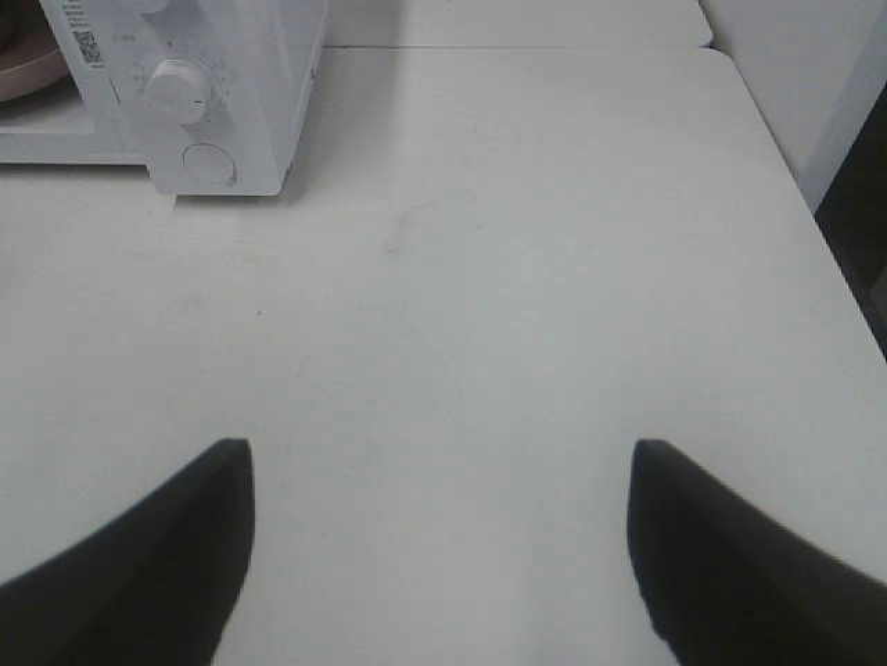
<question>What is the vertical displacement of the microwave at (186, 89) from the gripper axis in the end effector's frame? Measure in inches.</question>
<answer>I'd say 1.7 inches up.</answer>
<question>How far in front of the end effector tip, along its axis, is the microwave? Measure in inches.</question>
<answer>About 13.9 inches, forward only.</answer>
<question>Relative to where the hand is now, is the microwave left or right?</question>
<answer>I'm going with left.</answer>
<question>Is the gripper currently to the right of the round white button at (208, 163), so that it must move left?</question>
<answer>Yes.</answer>
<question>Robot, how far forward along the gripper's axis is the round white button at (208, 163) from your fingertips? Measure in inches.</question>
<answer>Something like 15.7 inches.</answer>
